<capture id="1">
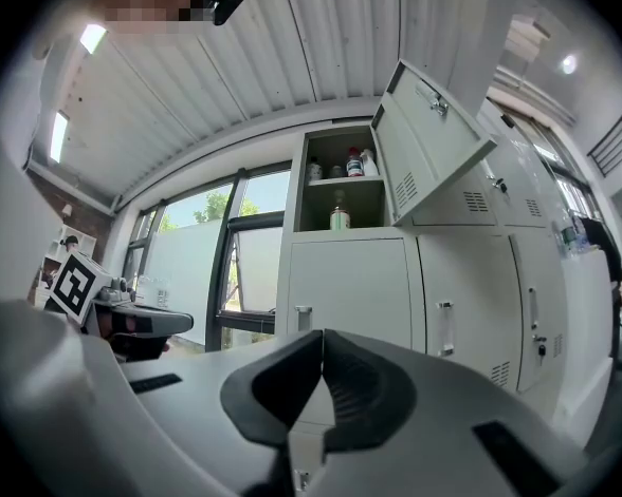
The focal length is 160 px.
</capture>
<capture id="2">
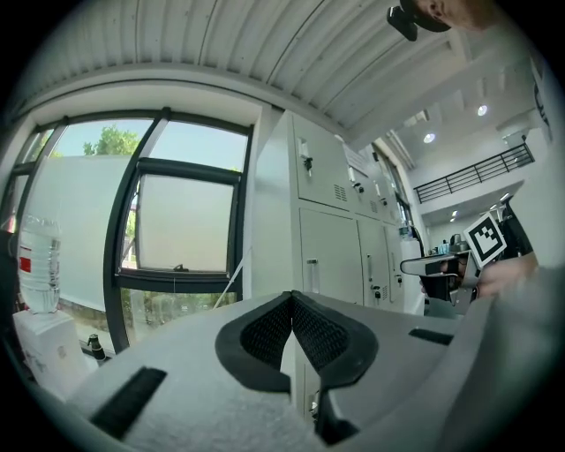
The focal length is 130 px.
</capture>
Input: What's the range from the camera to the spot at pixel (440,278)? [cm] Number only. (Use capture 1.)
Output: 27
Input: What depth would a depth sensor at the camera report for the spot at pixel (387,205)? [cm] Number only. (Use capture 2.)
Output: 78
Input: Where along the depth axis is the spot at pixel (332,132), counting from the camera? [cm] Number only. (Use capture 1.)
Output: 52
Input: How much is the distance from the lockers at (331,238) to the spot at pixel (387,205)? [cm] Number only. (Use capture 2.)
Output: 68
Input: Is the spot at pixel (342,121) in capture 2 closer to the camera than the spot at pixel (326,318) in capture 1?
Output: no
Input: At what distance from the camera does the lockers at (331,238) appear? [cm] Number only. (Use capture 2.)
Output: 42
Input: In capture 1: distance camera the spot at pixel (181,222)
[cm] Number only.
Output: 185
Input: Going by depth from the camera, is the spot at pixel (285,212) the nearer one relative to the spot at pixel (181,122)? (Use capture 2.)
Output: yes
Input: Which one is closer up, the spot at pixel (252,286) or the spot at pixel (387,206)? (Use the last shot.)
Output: spot at pixel (252,286)
